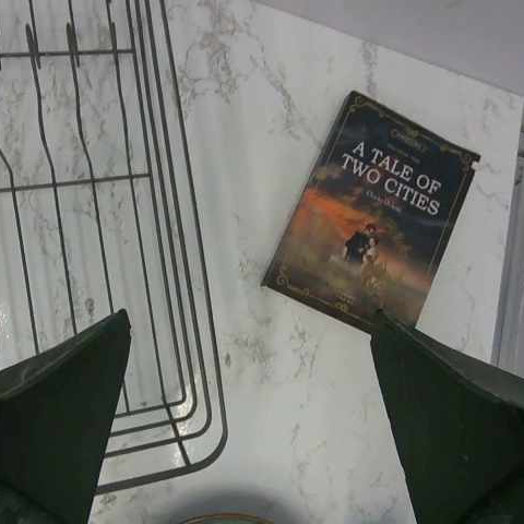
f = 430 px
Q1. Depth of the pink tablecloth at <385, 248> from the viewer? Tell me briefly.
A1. There isn't a pink tablecloth in this view.

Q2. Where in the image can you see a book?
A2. <371, 212>

